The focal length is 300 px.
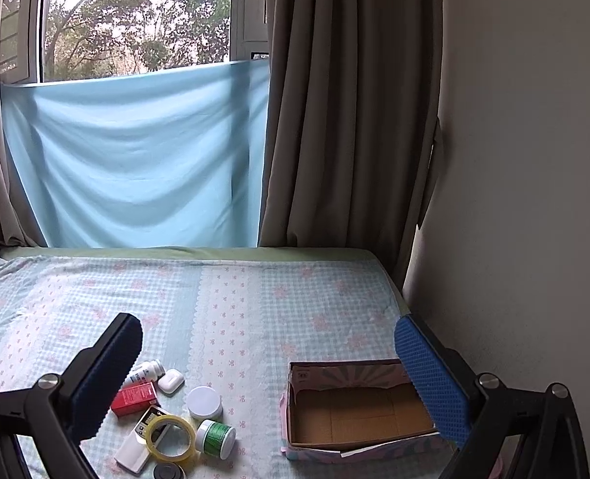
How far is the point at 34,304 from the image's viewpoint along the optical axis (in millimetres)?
656

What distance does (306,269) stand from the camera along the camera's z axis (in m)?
0.94

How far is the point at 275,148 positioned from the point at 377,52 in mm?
450

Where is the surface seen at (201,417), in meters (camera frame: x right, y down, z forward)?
(-0.173, 0.349, 0.486)

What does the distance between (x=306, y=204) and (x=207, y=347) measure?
562 millimetres

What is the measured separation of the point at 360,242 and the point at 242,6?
98.6 centimetres

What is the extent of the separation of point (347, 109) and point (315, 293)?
0.56 metres

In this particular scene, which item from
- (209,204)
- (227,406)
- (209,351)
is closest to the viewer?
(227,406)

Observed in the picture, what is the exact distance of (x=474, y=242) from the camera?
2.413 feet

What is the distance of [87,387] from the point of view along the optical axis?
6.4cm

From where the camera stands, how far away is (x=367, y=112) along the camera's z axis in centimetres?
86.3

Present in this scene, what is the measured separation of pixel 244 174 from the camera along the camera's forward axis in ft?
3.70

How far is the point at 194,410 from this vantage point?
0.49m

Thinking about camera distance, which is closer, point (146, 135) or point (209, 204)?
point (146, 135)

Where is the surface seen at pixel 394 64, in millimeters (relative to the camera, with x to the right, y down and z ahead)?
(323, -541, 786)

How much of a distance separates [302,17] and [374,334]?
888 millimetres

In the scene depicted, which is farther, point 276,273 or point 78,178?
point 78,178

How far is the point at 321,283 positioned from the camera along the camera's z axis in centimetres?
88.8

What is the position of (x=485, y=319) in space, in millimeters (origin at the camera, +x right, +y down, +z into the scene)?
(521, 216, 671)

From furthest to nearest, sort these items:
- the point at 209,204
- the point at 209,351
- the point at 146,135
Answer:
1. the point at 209,204
2. the point at 146,135
3. the point at 209,351

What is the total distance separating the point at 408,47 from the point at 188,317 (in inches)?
40.00

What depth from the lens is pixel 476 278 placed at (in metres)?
0.72

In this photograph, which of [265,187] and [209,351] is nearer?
[209,351]
